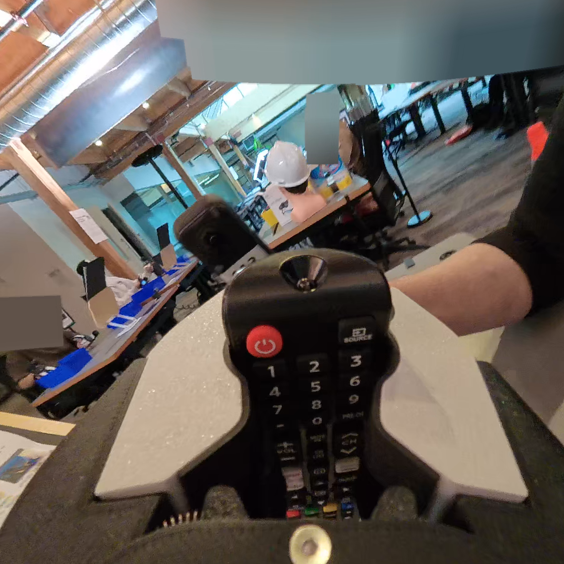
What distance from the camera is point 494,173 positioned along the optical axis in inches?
119.99

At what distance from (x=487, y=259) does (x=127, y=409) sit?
1.280 feet

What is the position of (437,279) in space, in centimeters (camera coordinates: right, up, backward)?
(17.0, 0.0, -35.3)

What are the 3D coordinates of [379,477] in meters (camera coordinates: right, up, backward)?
(0.022, -0.044, -0.069)

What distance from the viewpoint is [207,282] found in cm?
460.1

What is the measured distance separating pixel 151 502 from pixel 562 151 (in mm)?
418

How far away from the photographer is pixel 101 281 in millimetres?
2653

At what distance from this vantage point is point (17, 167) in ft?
13.769

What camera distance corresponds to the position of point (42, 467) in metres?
0.065

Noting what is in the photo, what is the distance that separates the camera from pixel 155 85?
4060 mm

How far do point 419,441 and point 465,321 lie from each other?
1.091ft

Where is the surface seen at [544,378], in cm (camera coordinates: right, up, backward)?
(27.9, -10.3, -32.2)

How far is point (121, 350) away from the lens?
2.214 metres

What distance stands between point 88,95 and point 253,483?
4.993 metres

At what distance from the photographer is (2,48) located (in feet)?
12.372

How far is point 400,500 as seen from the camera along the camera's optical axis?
0.172ft
